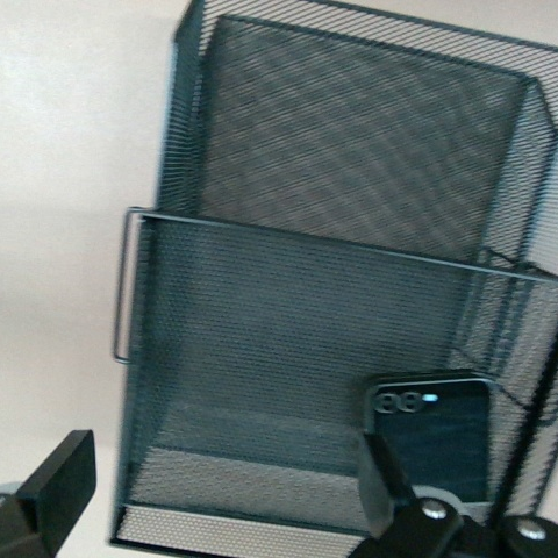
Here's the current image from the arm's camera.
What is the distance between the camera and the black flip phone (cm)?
25.5 centimeters or so.
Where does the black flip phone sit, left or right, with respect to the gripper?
I'd say right.
